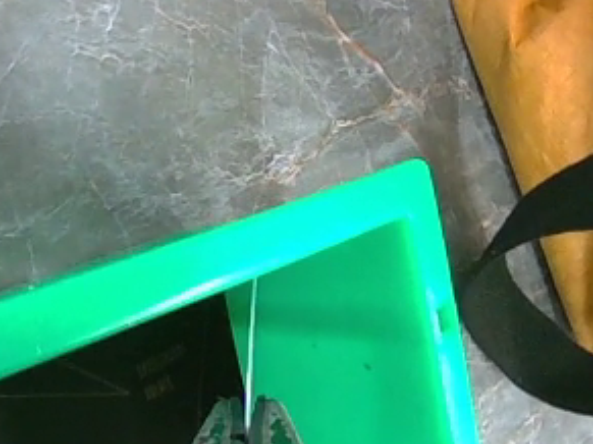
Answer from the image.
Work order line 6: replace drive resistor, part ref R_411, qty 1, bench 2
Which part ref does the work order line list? The listed part ref is R_411.
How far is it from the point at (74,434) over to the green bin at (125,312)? The distance is about 2.7 inches.
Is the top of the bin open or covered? Open
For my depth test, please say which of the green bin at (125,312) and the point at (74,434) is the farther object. The farther one is the point at (74,434).
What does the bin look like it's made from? It looks like it's made of glossy plastic.
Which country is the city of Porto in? Portugal
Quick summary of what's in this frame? A bright green plastic bin with a dark item inside sits on a grey marbled surface, with an orange-tan item and a black strap to the right and gripper tips at the bottom edge.
